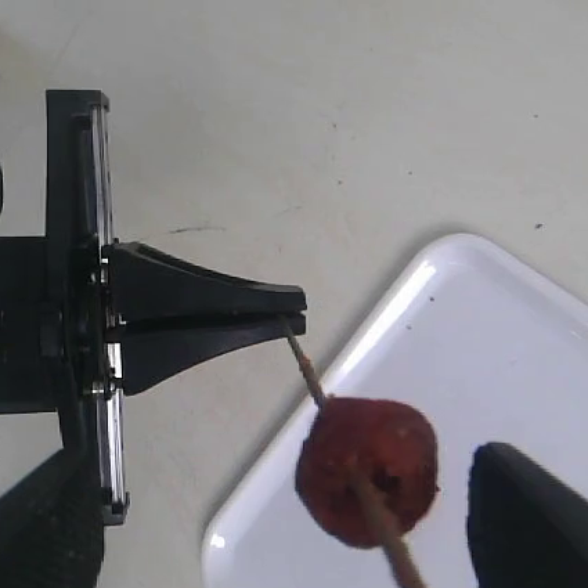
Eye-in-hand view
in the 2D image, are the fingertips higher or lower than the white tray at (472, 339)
lower
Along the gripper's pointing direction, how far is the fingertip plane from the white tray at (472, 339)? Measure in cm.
22.4 cm
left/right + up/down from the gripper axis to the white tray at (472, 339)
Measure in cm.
right: 10.2 cm, down: 6.7 cm
